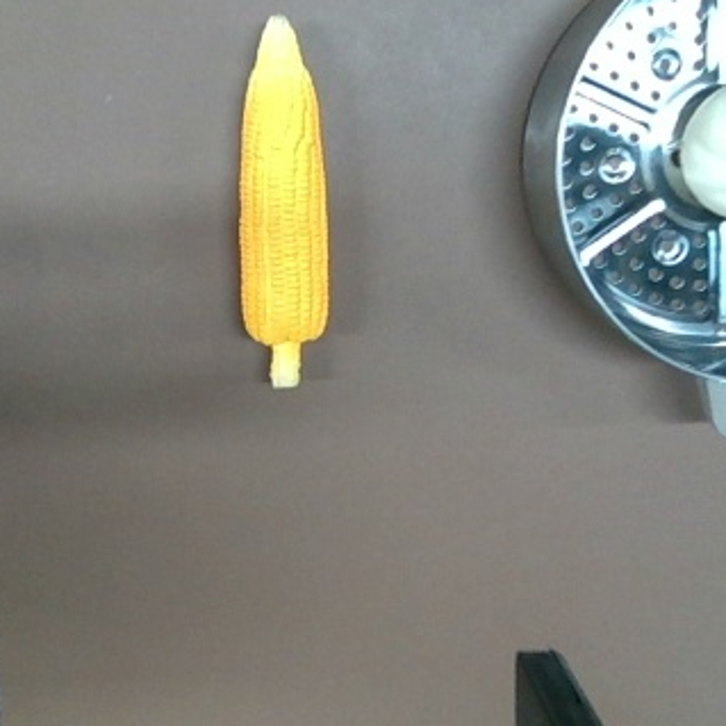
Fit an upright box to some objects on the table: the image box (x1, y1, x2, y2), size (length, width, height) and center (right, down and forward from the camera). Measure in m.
- yellow corn cob: [239, 16, 330, 389], [0.206, 0.048, 0.037], [-0.045, -0.087, 0.504] m

